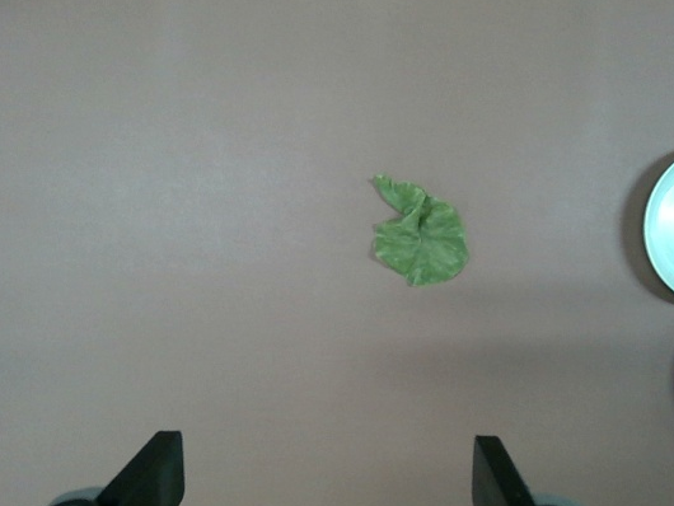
(1) Can you tell how far the crumpled leaf is from the camera, in cm? A rough figure will do. Don't guess: give null if it isn't shown.
Solution: 59 cm.
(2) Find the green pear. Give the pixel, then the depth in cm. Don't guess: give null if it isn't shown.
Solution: null
(3) Report the depth value at pixel x=389, y=393. Answer in cm. A rough figure will do.
Solution: 61 cm.
(4) What's the camera's distance to pixel x=247, y=201, in cm? A rough figure will do.
Solution: 60 cm.
